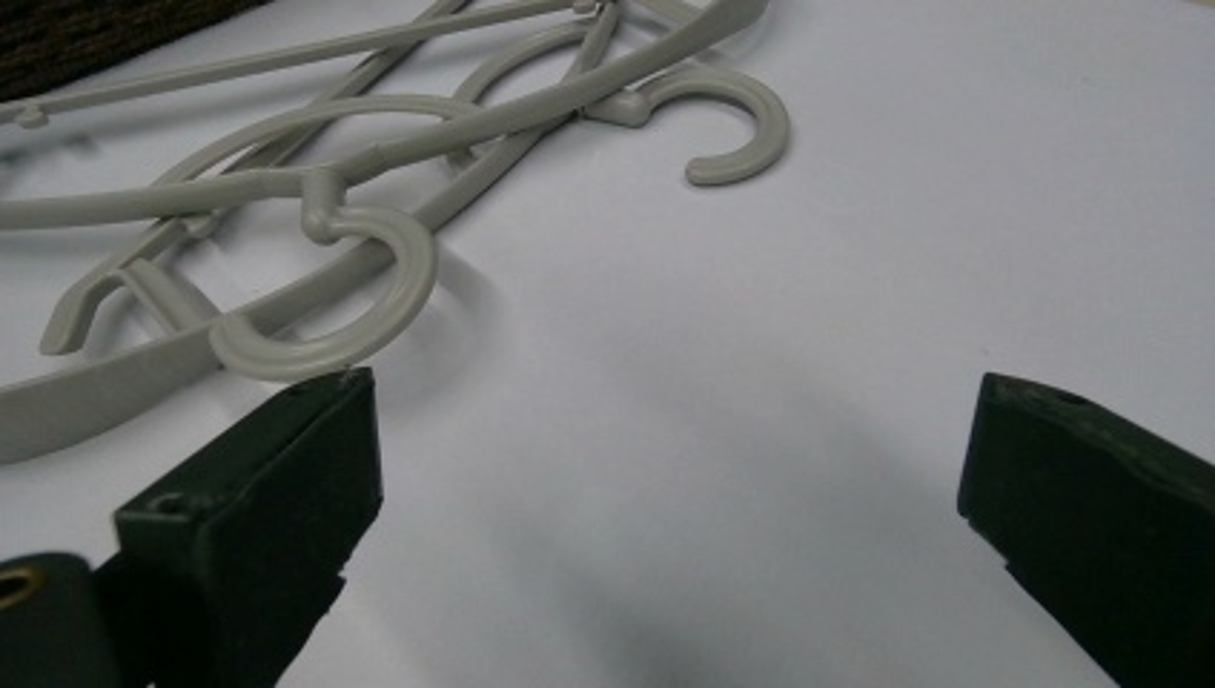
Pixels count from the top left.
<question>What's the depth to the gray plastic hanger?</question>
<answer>I'd say 0.166 metres.</answer>
